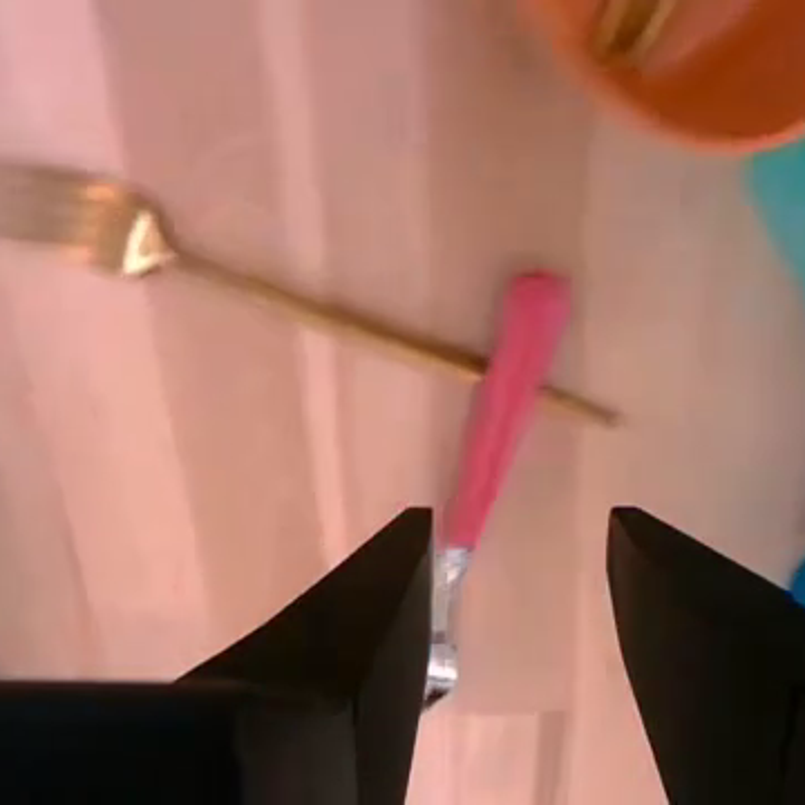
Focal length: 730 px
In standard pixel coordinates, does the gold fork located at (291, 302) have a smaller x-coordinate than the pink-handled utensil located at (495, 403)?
Yes.
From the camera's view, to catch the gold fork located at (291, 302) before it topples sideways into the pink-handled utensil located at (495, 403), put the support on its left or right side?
Right.
